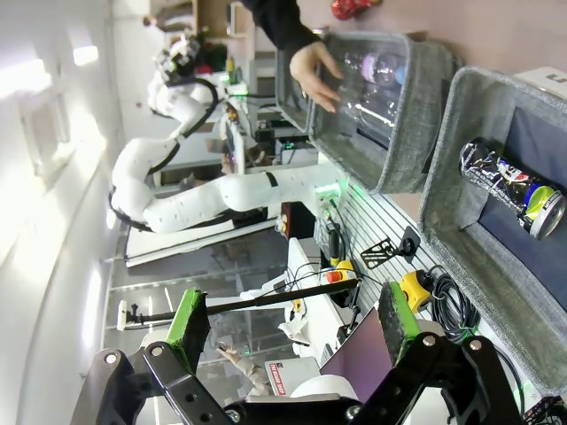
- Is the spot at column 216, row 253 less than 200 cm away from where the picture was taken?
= No
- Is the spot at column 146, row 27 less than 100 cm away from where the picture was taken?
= No
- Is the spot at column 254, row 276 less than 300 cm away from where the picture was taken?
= No
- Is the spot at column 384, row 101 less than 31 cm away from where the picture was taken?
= No
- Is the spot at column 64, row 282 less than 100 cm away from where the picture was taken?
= No
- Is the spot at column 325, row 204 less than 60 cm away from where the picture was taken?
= No
